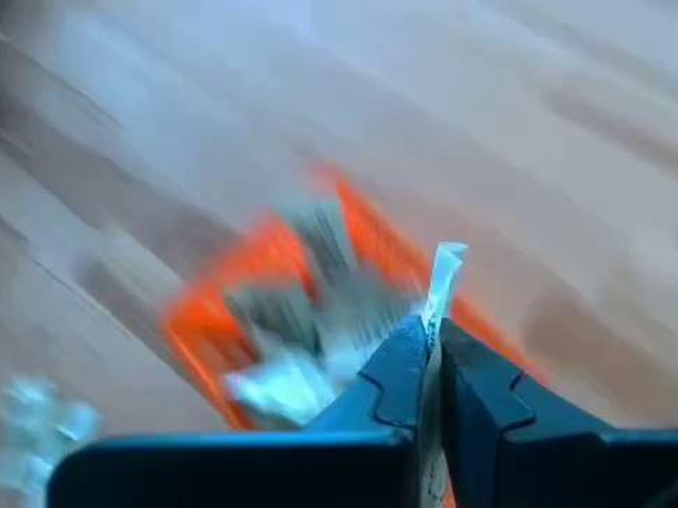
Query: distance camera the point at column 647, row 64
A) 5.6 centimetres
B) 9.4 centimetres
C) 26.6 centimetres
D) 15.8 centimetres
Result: C
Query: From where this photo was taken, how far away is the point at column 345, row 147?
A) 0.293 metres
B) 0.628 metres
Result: A
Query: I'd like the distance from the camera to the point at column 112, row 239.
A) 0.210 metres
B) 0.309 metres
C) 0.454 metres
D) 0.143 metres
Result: B
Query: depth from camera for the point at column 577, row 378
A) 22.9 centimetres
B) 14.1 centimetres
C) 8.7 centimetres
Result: A
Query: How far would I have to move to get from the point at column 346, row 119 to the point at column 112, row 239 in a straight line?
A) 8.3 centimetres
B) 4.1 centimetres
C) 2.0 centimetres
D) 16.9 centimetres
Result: D
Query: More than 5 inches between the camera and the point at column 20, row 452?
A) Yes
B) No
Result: A
